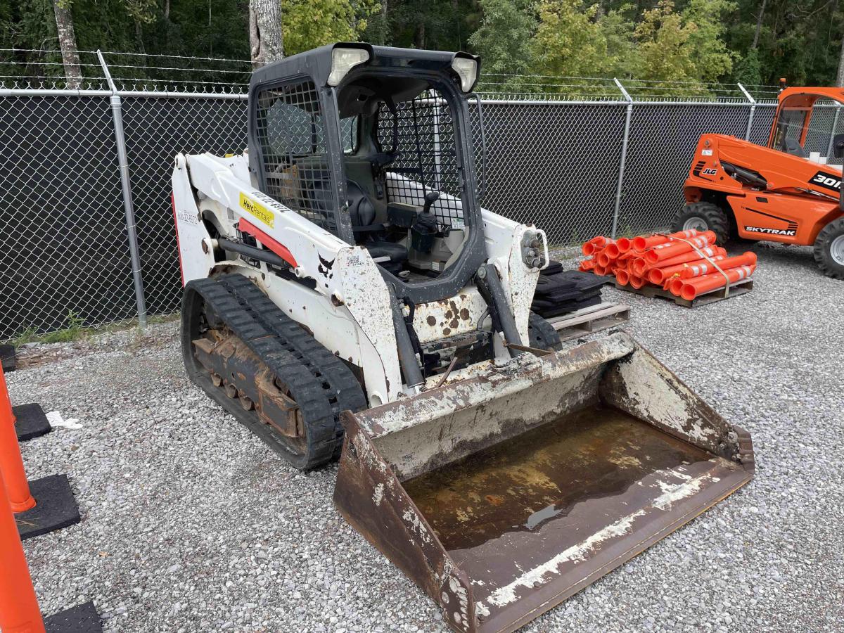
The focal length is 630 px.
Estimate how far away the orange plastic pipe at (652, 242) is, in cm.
697.7
